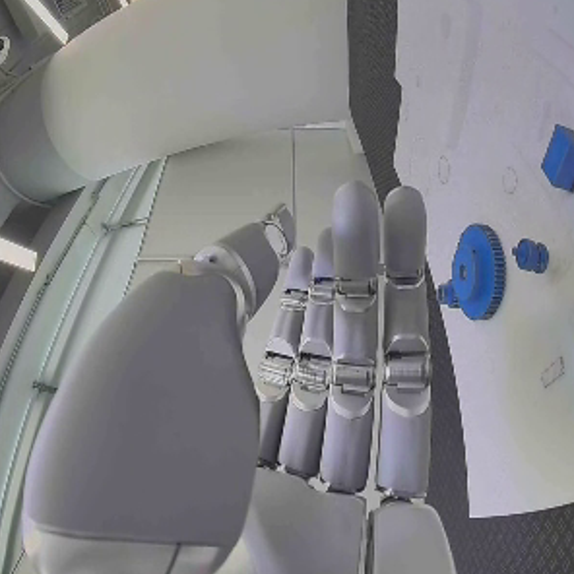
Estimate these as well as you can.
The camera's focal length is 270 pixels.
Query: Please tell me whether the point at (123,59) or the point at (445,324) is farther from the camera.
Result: The point at (123,59).
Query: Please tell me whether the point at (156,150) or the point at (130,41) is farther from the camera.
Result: The point at (156,150).
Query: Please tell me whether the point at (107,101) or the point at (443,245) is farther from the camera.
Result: The point at (107,101).
